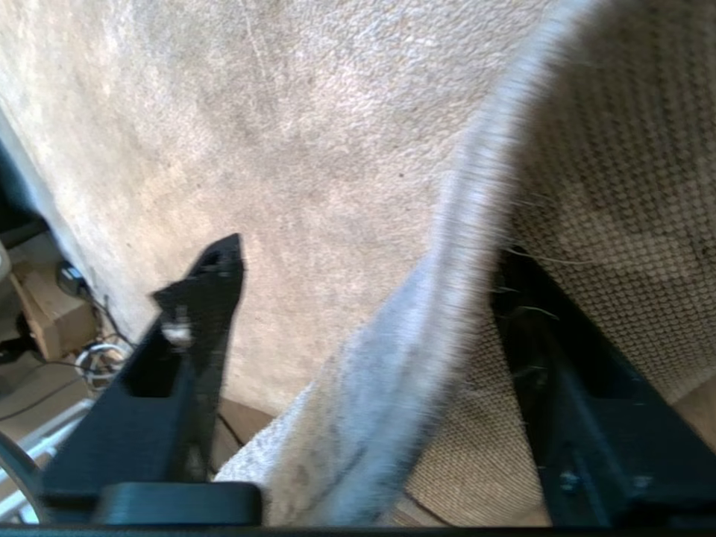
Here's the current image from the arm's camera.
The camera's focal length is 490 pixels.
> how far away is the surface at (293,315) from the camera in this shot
53.2cm.
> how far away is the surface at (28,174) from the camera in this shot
111.3cm.
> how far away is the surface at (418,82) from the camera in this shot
28.9cm.
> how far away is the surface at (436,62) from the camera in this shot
27.6cm.
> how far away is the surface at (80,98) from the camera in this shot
66.5cm.
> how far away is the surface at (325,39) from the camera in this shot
32.0cm.
